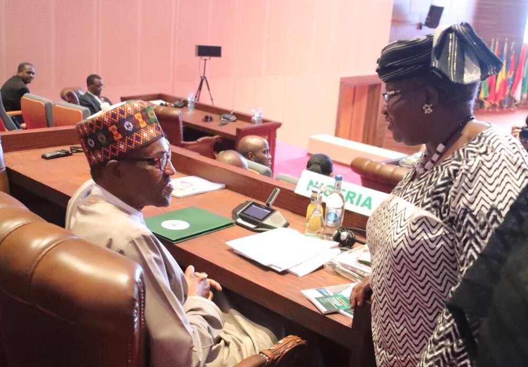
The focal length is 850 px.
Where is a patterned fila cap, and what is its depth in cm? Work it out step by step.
Location: (118, 131)
Opposite edges: (81, 144), (156, 117)
Size in the image = sqrt((156 - 81)**2 + (144 - 117)**2) = 80 px
True size ~ 22.4 cm
Depth = focal length * true size / size in the image = 850 * 22.4 / 80 = 238.0 cm
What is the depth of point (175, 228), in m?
2.81
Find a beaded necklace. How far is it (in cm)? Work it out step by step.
Location: (439, 150)
Opposite edges: (417, 172), (471, 115)
Size in the image = sqrt((471 - 417)**2 + (172 - 115)**2) = 79 px
True size ~ 19.9 cm
Depth = focal length * true size / size in the image = 850 * 19.9 / 79 = 214.1 cm
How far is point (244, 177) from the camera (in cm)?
321.7
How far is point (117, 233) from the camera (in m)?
2.25
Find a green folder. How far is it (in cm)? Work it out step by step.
Location: (187, 223)
Opposite edges: (148, 226), (232, 221)
Size in the image = sqrt((232 - 148)**2 + (226 - 221)**2) = 84 px
True size ~ 28.6 cm
Depth = focal length * true size / size in the image = 850 * 28.6 / 84 = 289.4 cm
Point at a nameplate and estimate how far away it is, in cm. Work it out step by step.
Location: (349, 190)
Opposite edges: (299, 180), (380, 203)
Size in the image = sqrt((380 - 299)**2 + (203 - 180)**2) = 84 px
True size ~ 28.7 cm
Depth = focal length * true size / size in the image = 850 * 28.7 / 84 = 290.4 cm
